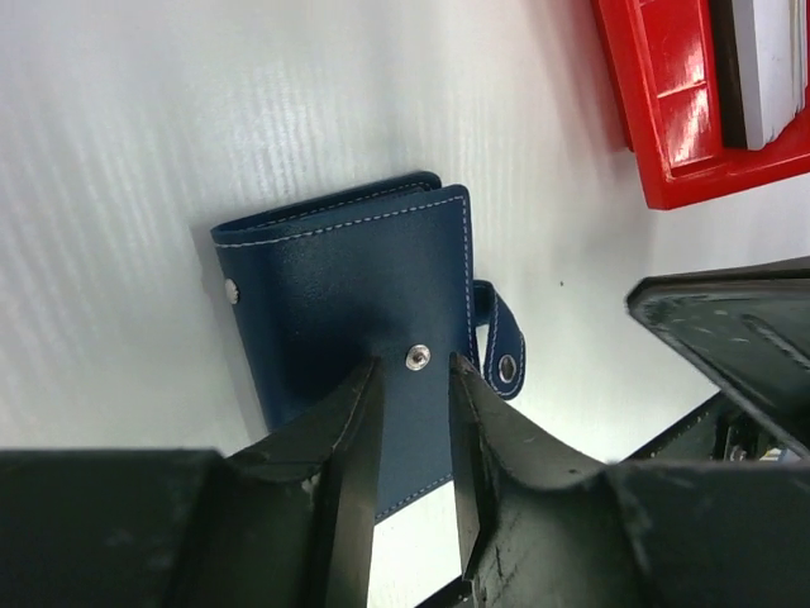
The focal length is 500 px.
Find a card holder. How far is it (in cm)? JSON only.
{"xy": [352, 275], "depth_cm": 13.6}
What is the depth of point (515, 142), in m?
0.180
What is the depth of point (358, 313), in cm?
14.0
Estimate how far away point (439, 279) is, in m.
0.153
